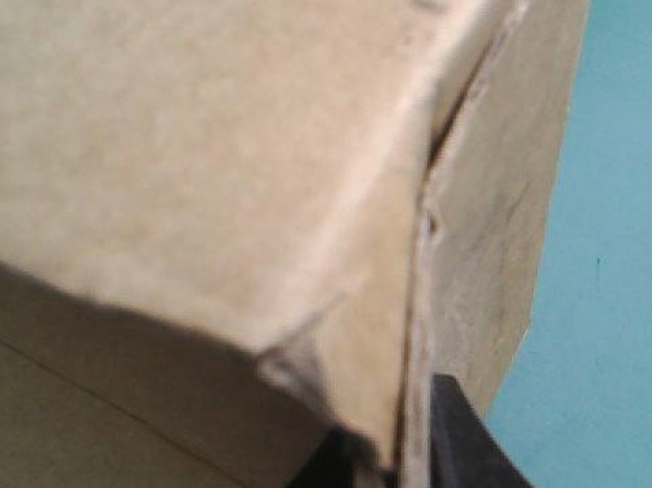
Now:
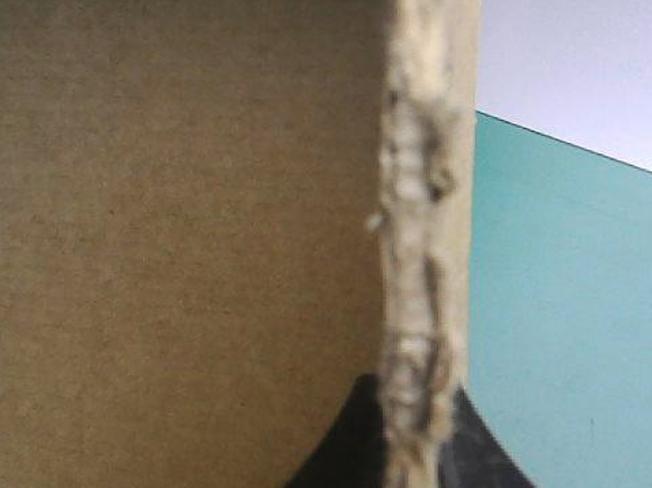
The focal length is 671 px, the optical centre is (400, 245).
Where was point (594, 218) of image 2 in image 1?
[630, 42]
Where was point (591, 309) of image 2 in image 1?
[614, 139]
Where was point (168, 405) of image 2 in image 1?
out of view
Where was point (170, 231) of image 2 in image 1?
out of view
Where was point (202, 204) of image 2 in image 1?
out of view
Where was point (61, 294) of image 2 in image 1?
out of view
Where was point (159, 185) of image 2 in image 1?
out of view
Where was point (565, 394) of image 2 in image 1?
[571, 227]
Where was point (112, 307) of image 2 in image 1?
out of view
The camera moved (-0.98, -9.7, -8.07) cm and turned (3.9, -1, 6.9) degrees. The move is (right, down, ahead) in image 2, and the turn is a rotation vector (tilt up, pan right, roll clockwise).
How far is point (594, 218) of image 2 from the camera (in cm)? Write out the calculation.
Match in image 1: (630, 42)
Lens distortion: small
Without the rotation = (630, 42) rotated by (-3.9, 1, -6.9) degrees = (615, 64)
Parallax in y = 64 − 218 = -154 px
Pixels from centre = 64 − 245 = -181 px
Depth = (focal length × move down − pixels from centre × move ahead) ÷ parallax = (671 × (-9.7) − (-181) × (-8.07)) ÷ (-154) = (-6508.7 − 1460.67) ÷ (-154) = -7969.37 ÷ (-154) = 51.7 cm
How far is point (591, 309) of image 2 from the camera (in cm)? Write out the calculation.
Match in image 1: (614, 139)
Lens distortion: small
Without the rotation = (614, 139) rotated by (-3.9, 1, -6.9) degrees = (613, 159)
Parallax in y = 159 − 309 = -150 px
Pixels from centre = 159 − 245 = -86 px
Depth = (focal length × move down − pixels from centre × move ahead) ÷ parallax = (671 × (-9.7) − (-86) × (-8.07)) ÷ (-150) = (-6508.7 − 694.02) ÷ (-150) = -7202.72 ÷ (-150) = 48.0 cm
